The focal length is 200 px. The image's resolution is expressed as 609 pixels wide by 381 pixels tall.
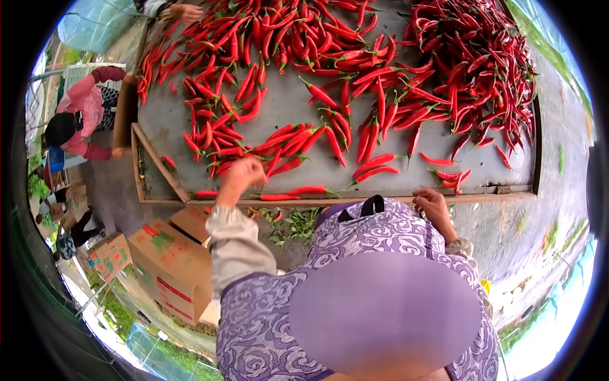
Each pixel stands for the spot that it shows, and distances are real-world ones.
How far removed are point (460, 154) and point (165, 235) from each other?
57.30 inches

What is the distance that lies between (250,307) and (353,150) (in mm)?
463

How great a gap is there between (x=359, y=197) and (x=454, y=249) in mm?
329

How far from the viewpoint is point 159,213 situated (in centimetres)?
167.1

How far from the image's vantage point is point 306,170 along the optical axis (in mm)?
575

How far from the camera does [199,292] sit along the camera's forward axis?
799 mm

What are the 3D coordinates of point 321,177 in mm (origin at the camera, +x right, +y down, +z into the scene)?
(45, -41, 576)

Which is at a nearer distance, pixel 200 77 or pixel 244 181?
pixel 244 181

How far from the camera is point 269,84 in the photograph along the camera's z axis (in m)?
0.540

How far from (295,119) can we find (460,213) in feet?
5.127

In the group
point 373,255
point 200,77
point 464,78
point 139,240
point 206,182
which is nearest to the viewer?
point 373,255

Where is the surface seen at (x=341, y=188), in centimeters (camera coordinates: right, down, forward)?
(10.5, -0.9, 57.3)

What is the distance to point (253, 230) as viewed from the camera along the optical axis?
449 millimetres

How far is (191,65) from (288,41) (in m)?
0.405

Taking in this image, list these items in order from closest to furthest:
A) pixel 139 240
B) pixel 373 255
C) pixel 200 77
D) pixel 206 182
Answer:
1. pixel 373 255
2. pixel 200 77
3. pixel 206 182
4. pixel 139 240

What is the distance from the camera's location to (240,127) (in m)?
0.587

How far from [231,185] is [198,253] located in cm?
75.6

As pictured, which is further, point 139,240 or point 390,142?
point 139,240

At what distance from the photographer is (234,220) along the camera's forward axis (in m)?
0.424

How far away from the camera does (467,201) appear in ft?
1.531

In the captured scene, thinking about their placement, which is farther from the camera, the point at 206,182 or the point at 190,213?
the point at 190,213

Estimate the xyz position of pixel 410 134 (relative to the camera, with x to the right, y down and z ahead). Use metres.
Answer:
(0.305, -0.165, 0.492)

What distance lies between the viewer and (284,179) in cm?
59.9
